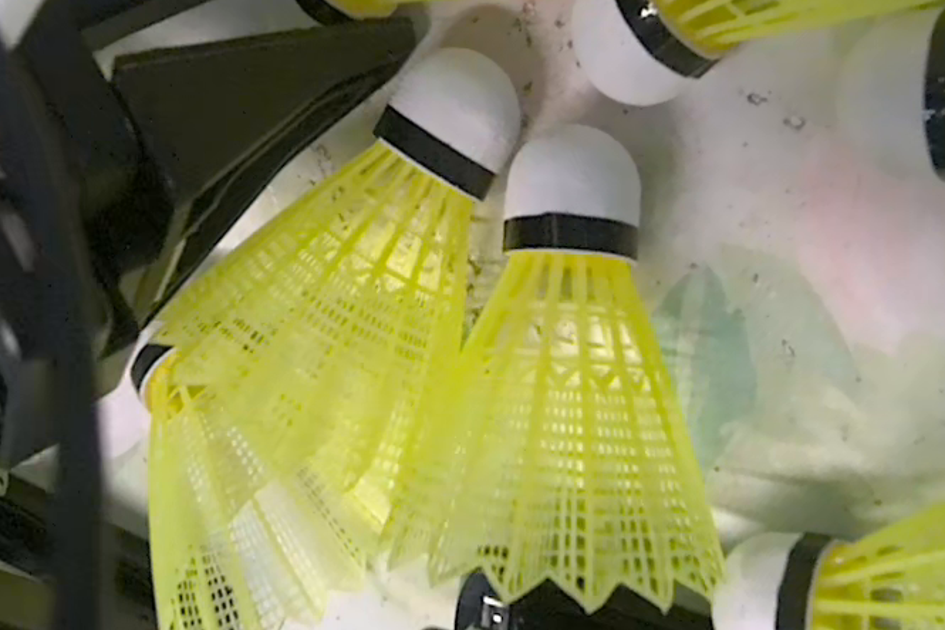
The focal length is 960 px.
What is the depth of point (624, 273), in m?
0.180
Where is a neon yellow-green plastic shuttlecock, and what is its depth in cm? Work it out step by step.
Position in the image: (255, 545)
Endpoints: (150, 509), (334, 495)
Size in the image = sqrt((334 - 150)^2 + (509 - 495)^2) = 185 px
True size ≈ 3.9 cm
Depth = focal length * true size / size in the image = 960 * 3.9 / 185 = 20.2 cm
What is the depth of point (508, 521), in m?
0.177
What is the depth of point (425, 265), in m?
0.191
